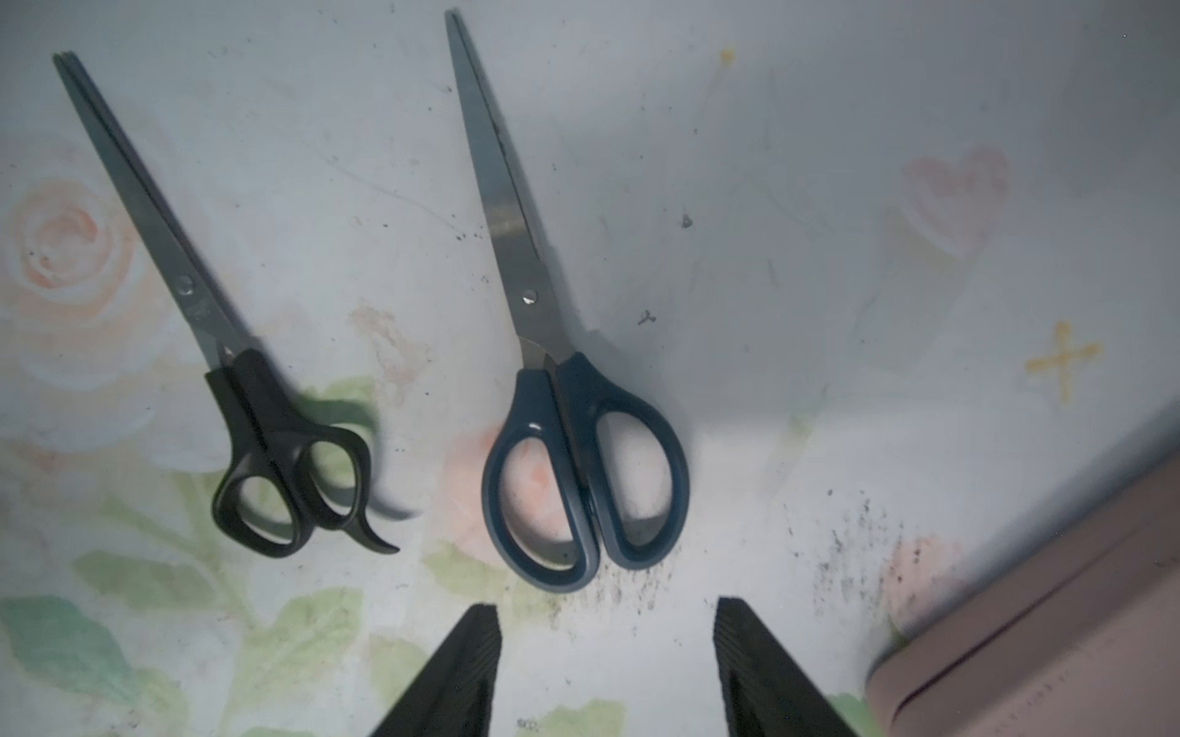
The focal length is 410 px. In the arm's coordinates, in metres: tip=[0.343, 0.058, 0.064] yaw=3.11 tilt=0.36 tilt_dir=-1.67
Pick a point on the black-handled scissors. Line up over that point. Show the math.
Black-handled scissors: pixel (255, 408)
Where the gripper would land: (591, 525)
Gap right in the image ≈ -0.108 m
Gap up in the image ≈ 0.037 m
Image right, in the arm's axes = (cos(yaw), sin(yaw)) = (cos(3.11), sin(3.11)) = (-1.000, 0.032)
Image up, in the arm's axes = (-sin(yaw), cos(yaw)) = (-0.032, -1.000)
Move = gap right × image right + gap up × image up = -0.108 × (-1.000, 0.032) + 0.037 × (-0.032, -1.000) = (0.107, -0.040) m
Goal = tip + move = (0.343, 0.058) + (0.107, -0.040) = (0.450, 0.018) m
Length of the move = √(0.107² + (-0.040)²) = 0.114 m
Lined up already (within 0.02 m)? 0.114 ≥ 0.02, so no
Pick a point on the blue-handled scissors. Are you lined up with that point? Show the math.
Blue-handled scissors: pixel (562, 446)
Where the gripper would land: (591, 525)
Gap right in the image ≈ -0.010 m
Gap up in the image ≈ 0.026 m
Image right, in the arm's axes = (cos(yaw), sin(yaw)) = (cos(3.11), sin(3.11)) = (-1.000, 0.032)
Image up, in the arm's axes = (-sin(yaw), cos(yaw)) = (-0.032, -1.000)
Move = gap right × image right + gap up × image up = -0.010 × (-1.000, 0.032) + 0.026 × (-0.032, -1.000) = (0.009, -0.026) m
Goal = tip + move = (0.343, 0.058) + (0.009, -0.026) = (0.352, 0.032) m
Length of the move = √(0.009² + (-0.026)²) = 0.028 m
Lined up (within 0.02 m)? 0.028 ≥ 0.02, so no
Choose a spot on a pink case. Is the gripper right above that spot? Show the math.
Pink case: pixel (1053, 607)
Where the gripper would land: (591, 525)
Gap right in the image ≈ 0.159 m
Gap up in the image ≈ -0.027 m
Image right, in the arm's axes = (cos(yaw), sin(yaw)) = (cos(3.11), sin(3.11)) = (-1.000, 0.032)
Image up, in the arm's axes = (-sin(yaw), cos(yaw)) = (-0.032, -1.000)
Move = gap right × image right + gap up × image up = 0.159 × (-1.000, 0.032) + (-0.027) × (-0.032, -1.000) = (-0.158, 0.032) m
Goal = tip + move = (0.343, 0.058) + (-0.158, 0.032) = (0.185, 0.090) m
Length of the move = √((-0.158)² + 0.032²) = 0.161 m
Lined up (within 0.02 m)? 0.161 ≥ 0.02, so no
